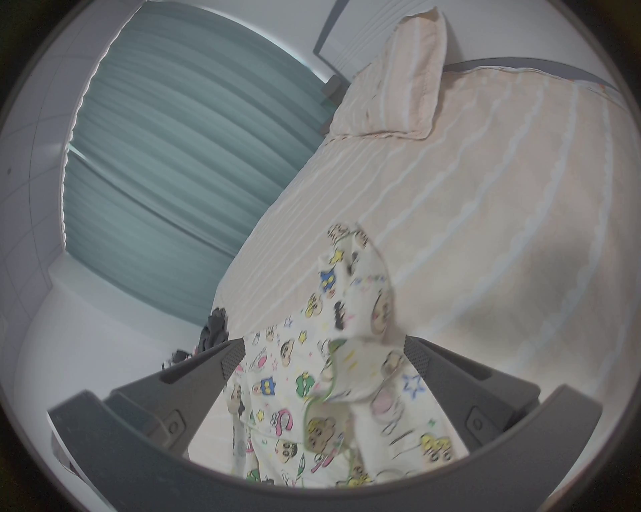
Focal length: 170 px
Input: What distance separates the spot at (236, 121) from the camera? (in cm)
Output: Roughly 103.4 cm from the viewpoint.
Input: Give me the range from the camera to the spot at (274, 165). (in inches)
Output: The camera is 51.2 in from the spot at (274, 165).
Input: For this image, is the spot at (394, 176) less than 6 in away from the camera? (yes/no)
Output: No
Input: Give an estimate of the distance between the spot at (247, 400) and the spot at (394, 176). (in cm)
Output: Somewhere around 57.8 cm.
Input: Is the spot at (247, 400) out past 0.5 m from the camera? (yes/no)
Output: No
